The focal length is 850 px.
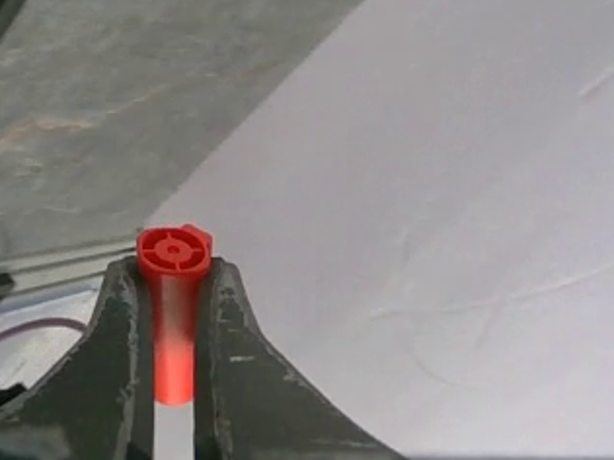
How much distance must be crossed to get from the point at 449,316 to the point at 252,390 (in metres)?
0.620

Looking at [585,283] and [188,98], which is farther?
[585,283]

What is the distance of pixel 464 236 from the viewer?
0.693 meters

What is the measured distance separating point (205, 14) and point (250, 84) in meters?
0.171

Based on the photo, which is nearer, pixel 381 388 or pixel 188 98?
pixel 188 98

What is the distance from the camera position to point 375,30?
695 millimetres

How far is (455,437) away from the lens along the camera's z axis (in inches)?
27.80

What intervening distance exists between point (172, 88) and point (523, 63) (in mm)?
300

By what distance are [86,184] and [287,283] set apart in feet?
0.815

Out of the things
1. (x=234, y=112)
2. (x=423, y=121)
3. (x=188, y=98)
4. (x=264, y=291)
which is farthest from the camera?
(x=264, y=291)

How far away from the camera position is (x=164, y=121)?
1.782 feet

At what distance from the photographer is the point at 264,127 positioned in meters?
0.725

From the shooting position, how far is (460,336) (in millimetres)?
700

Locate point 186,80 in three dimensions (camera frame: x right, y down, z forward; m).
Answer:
(-0.075, -0.091, 0.509)

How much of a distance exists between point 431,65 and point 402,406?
27.7 centimetres

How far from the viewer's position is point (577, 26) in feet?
2.167

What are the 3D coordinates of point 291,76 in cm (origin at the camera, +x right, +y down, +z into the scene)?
(-1.5, -13.0, 71.3)

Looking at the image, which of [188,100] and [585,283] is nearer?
[188,100]

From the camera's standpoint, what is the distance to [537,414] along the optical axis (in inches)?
27.13

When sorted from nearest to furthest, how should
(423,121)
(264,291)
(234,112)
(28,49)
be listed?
(28,49) < (234,112) < (423,121) < (264,291)

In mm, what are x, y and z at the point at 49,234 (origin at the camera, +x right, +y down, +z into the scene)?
(-174, 4, 556)

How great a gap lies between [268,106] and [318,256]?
0.135 metres

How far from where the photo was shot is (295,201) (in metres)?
0.725
